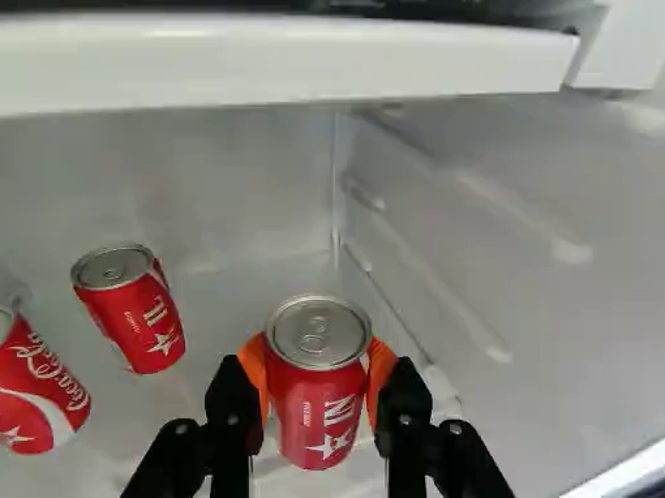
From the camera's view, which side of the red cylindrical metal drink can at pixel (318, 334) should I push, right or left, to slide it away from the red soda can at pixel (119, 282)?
left
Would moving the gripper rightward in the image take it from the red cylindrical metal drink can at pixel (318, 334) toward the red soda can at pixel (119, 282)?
no
